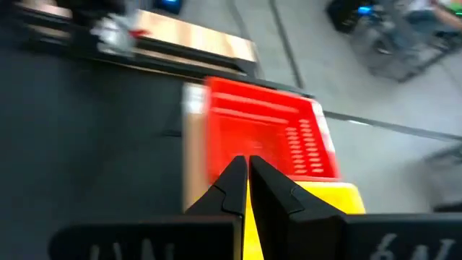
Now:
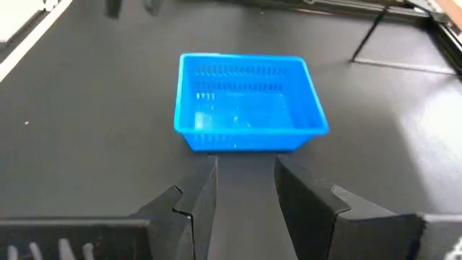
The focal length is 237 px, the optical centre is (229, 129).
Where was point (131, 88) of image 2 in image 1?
out of view
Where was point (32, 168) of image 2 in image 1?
out of view
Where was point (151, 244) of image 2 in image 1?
on the gripper
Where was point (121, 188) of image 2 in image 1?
out of view
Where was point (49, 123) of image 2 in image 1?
out of view
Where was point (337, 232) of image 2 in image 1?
on the gripper
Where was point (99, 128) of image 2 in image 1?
out of view
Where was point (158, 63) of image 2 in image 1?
out of view
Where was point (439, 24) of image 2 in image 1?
hidden
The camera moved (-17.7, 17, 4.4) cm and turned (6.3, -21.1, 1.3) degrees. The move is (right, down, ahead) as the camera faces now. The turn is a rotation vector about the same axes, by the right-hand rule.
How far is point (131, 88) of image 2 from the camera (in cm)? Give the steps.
Match in image 1: out of view, so can't triangulate
Depth ≈ 31.5 cm
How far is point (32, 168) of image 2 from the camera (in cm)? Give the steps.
Match in image 1: out of view, so can't triangulate
Depth ≈ 24.0 cm
